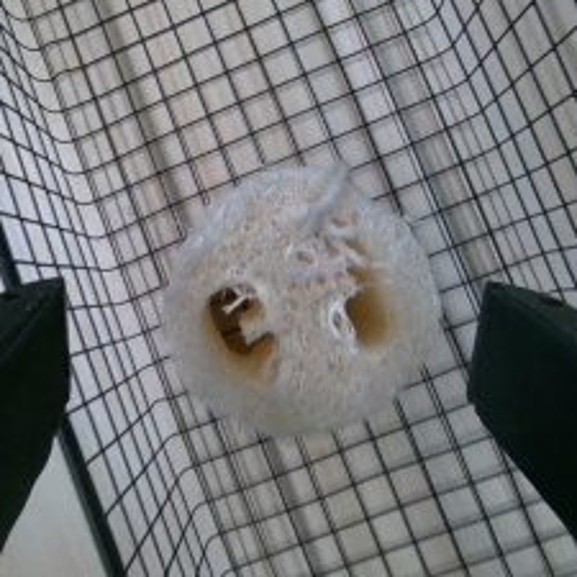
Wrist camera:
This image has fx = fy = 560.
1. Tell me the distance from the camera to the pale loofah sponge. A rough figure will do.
Depth: 12cm.
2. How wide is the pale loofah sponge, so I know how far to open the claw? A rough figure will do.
Somewhere near 6cm.
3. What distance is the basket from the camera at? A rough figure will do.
The basket sits about 21cm away.
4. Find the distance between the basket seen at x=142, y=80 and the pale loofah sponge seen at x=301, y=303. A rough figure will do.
Best guess: 13cm.
